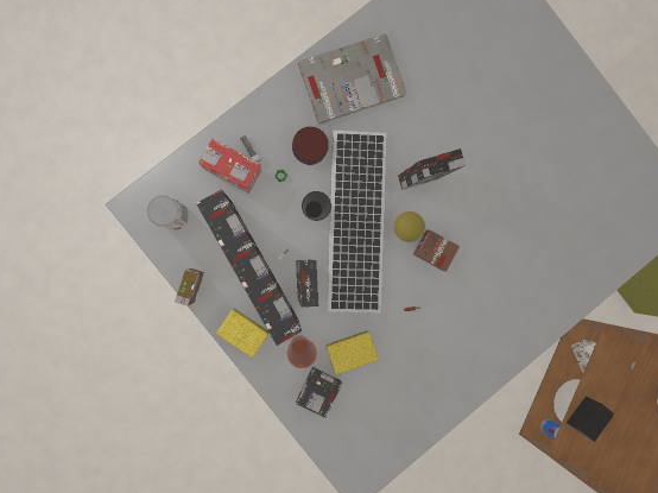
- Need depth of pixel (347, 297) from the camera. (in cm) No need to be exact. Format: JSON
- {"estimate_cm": 111}
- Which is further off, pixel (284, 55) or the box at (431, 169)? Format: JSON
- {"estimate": "pixel (284, 55)"}
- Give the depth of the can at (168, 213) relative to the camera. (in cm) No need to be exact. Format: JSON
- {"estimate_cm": 96}
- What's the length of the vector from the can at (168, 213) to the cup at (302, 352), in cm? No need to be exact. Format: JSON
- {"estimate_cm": 44}
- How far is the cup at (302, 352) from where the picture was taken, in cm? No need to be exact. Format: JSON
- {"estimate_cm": 110}
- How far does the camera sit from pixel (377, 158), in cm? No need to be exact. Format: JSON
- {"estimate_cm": 112}
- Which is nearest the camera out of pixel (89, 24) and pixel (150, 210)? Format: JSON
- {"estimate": "pixel (150, 210)"}
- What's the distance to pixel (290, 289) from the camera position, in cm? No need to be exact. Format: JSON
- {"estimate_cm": 111}
